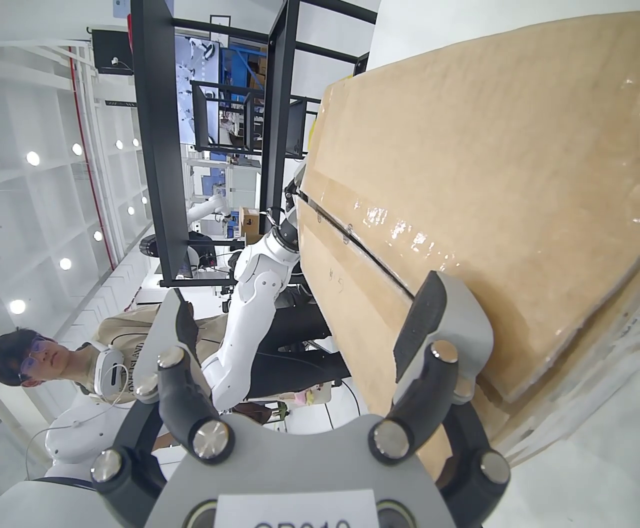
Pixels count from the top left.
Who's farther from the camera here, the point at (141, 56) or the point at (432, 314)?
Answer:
point at (141, 56)
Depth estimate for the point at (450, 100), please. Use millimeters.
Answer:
103
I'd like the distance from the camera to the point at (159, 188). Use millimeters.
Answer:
640
